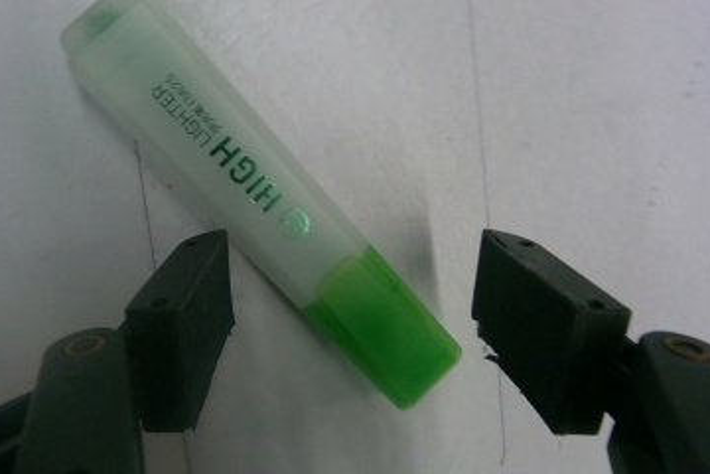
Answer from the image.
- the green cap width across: 0.9 in.
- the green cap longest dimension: 1.5 in.
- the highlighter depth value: 3.6 in.
